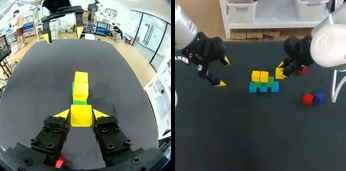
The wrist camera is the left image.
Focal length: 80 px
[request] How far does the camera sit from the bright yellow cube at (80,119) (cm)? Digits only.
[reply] 9.5
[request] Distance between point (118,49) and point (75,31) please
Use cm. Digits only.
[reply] 230.5
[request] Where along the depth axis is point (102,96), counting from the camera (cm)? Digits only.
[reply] 25.3
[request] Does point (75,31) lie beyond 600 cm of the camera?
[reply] no
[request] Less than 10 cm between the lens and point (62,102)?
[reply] no
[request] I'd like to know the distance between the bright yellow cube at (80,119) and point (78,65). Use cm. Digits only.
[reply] 27.6
